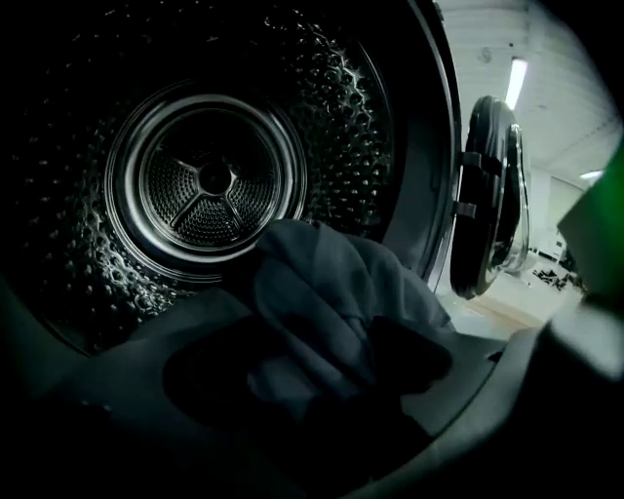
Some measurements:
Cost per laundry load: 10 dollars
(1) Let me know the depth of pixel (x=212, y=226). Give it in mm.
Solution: 384 millimetres.
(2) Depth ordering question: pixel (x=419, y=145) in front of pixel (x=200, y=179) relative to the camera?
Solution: Yes.
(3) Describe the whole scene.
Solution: The camera looks into the dimpled metal drum of a front-loading laundry machine, with a bundle of grey-blue fabric in front of it. The machine's round door hangs open on the right, and behind it is a pale room with ceiling lights. Much of the lower part of the view is in deep shadow.
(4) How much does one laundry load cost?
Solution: One laundry load costs 10 dollars.
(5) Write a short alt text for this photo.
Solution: A dark, close-up view into the open metal drum of a laundry machine, with grey-blue cloth at its opening.
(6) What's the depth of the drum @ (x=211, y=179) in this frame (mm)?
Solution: 341 millimetres.
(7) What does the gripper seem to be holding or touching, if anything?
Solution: Apparently some grey-blue cloth
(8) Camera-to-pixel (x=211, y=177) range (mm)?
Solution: 339 millimetres.
